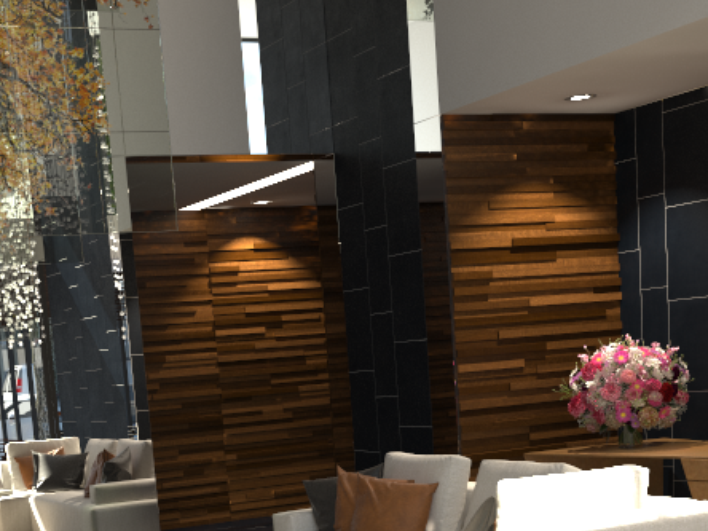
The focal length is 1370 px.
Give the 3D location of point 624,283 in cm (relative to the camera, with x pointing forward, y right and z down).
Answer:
(927, 175, 14)

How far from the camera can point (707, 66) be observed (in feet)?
26.3

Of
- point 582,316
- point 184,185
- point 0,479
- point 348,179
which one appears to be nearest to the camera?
point 0,479

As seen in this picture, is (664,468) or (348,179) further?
(348,179)

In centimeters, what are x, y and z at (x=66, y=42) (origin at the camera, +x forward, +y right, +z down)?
(814, -162, -122)

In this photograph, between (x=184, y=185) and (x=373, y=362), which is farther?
(x=184, y=185)

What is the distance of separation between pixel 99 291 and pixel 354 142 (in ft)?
6.59

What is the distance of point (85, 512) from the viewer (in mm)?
8830

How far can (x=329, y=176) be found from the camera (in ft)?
32.9

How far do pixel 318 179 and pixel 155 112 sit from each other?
2.04 metres

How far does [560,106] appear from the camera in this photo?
29.1 feet

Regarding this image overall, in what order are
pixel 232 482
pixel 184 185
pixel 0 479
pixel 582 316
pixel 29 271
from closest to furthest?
1. pixel 29 271
2. pixel 0 479
3. pixel 582 316
4. pixel 184 185
5. pixel 232 482

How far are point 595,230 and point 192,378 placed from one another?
14.8 feet

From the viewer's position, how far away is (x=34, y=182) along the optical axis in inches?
314

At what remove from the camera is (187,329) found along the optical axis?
1245 cm

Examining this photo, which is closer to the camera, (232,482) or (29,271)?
(29,271)

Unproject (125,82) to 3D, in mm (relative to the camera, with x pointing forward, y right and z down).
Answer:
(8286, -1321, -1022)

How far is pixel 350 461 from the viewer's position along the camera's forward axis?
989 centimetres

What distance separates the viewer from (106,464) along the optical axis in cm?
894

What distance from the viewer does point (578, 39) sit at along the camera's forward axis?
7.61 meters

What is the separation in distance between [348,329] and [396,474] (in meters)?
2.46

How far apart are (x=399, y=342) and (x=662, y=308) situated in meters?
1.67

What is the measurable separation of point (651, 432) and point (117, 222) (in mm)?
3654
